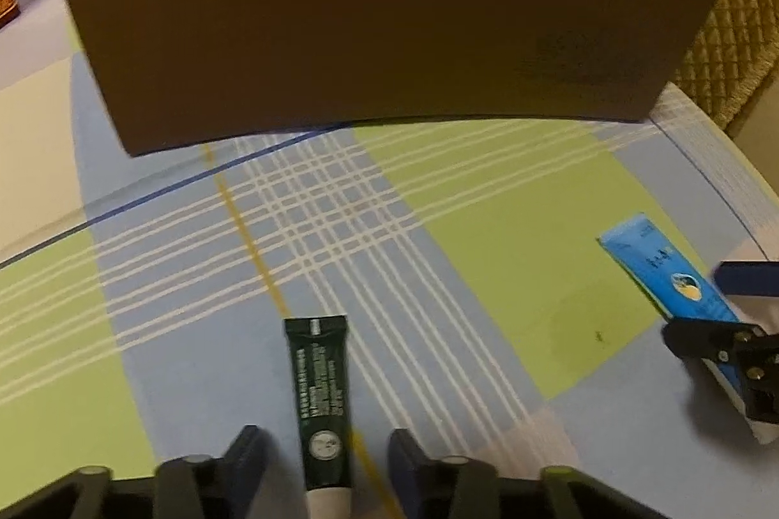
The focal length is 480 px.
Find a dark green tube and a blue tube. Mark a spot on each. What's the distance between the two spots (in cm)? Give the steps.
Dark green tube: at (323, 408), depth ≈ 14.9 cm
Blue tube: at (659, 271), depth ≈ 19.6 cm
Difference in the image plane ≈ 17.2 cm
Depth difference = 19.6 − 14.9 = 4.7 cm
Distance = √(difference in the image plane² + depth difference²) = √(17.2² + 4.7²) = 17.8 cm
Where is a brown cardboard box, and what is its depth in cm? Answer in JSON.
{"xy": [377, 23], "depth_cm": 16.6}
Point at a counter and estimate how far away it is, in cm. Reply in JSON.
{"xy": [13, 248], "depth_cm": 18.8}
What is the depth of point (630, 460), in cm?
15.8
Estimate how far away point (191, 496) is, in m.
0.08
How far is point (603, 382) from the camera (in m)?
0.17
